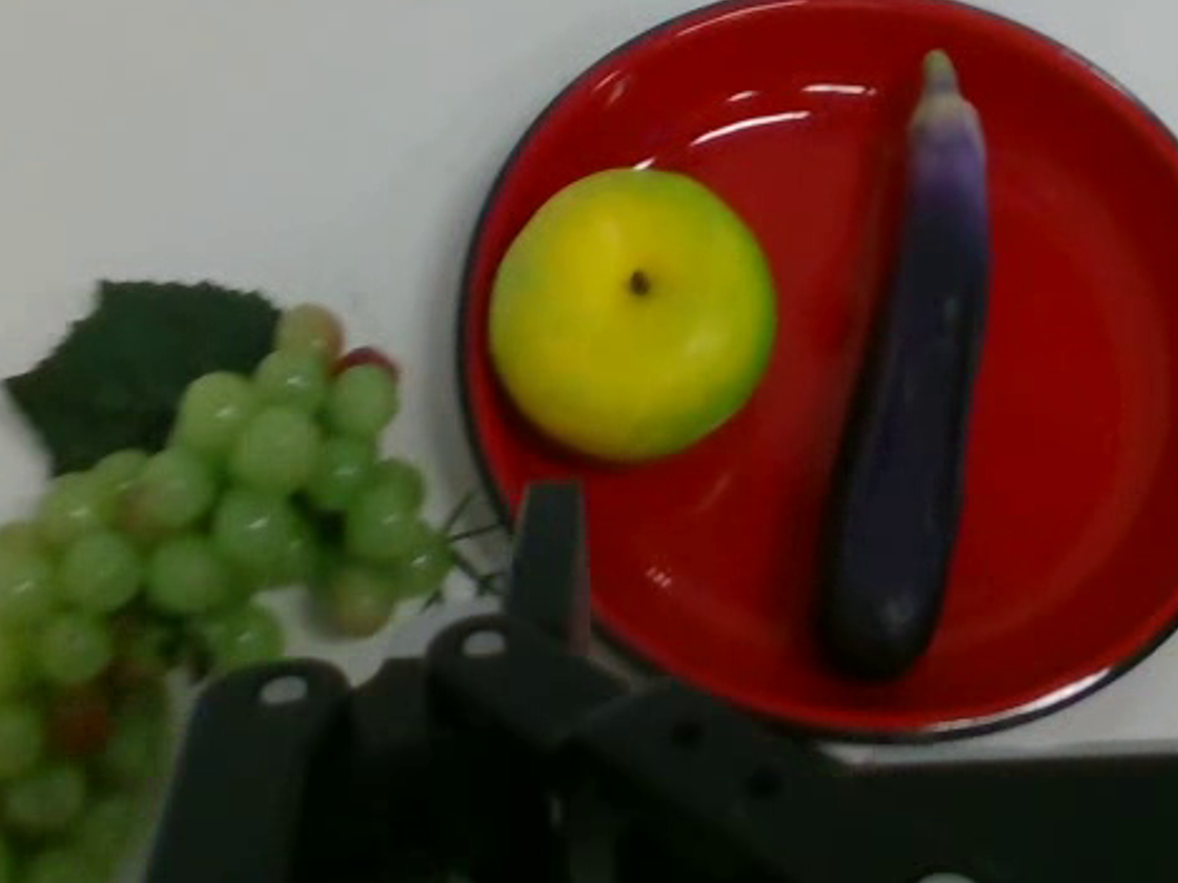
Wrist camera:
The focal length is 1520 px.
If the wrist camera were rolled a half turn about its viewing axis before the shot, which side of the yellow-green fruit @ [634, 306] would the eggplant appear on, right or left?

left

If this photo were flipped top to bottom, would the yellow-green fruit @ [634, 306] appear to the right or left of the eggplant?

left

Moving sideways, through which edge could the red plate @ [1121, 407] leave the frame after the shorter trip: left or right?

right

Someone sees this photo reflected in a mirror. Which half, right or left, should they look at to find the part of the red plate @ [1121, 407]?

left

